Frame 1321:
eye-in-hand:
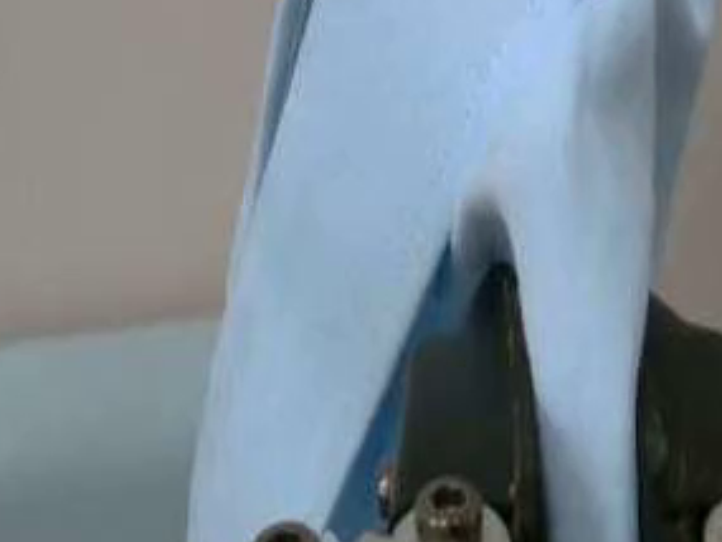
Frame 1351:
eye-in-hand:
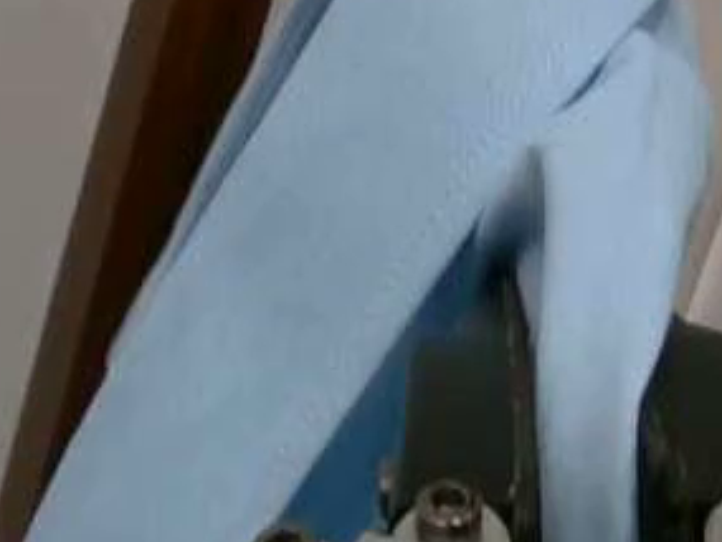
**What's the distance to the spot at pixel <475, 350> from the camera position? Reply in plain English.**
It's 115 mm away.

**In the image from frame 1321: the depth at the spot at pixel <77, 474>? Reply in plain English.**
The camera is 689 mm from the spot at pixel <77, 474>.

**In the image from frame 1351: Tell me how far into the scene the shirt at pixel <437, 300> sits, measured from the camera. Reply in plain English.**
127 mm, roughly.

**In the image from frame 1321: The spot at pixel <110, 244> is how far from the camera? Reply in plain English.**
About 737 mm from the camera.

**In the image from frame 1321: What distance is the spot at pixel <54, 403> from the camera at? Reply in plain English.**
Estimated at 716 mm.

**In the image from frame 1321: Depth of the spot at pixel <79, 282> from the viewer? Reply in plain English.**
I'd estimate 748 mm.

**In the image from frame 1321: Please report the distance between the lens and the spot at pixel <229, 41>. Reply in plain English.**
The depth is 674 mm.

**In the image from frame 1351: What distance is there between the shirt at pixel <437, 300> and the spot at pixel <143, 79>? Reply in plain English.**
Approximately 205 mm.

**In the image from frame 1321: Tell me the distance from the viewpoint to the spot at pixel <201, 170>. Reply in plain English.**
718 mm.

